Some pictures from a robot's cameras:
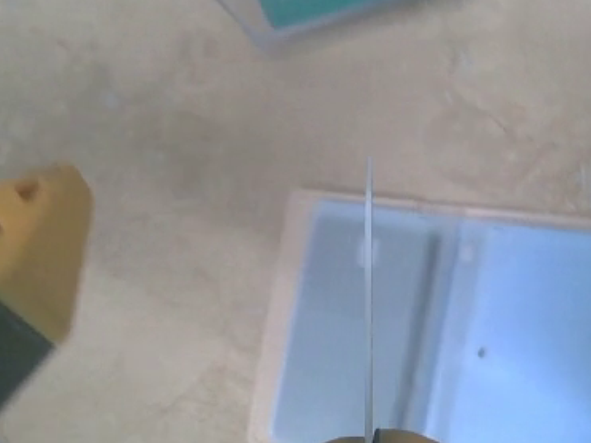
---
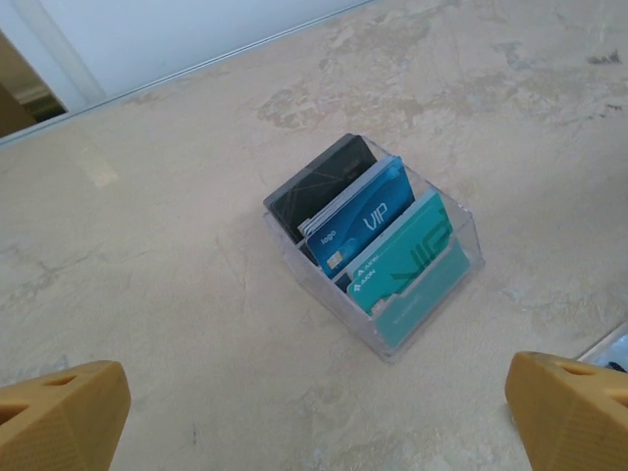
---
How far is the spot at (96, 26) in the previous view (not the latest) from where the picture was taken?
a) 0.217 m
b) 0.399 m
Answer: b) 0.399 m
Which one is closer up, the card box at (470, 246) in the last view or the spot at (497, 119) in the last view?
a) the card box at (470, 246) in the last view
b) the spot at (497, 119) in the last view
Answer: a) the card box at (470, 246) in the last view
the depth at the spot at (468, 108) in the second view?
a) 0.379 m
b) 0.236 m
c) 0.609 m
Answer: a) 0.379 m
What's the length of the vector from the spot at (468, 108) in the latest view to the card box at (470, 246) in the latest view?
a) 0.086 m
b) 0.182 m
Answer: b) 0.182 m
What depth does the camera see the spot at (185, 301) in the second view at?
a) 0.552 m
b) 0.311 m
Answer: b) 0.311 m
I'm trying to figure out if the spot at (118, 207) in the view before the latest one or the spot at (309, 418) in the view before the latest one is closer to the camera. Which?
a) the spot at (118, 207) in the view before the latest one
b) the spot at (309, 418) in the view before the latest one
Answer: b) the spot at (309, 418) in the view before the latest one
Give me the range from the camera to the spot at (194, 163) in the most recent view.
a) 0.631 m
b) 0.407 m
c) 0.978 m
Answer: b) 0.407 m
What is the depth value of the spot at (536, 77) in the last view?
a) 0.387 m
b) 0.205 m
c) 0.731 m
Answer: a) 0.387 m
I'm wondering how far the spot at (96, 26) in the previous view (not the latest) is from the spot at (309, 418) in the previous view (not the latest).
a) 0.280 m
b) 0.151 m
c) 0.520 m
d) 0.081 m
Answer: a) 0.280 m
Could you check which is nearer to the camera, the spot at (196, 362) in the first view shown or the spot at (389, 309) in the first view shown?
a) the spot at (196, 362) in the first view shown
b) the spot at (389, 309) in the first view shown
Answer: b) the spot at (389, 309) in the first view shown
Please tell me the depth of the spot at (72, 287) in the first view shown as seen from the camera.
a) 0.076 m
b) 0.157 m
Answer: b) 0.157 m
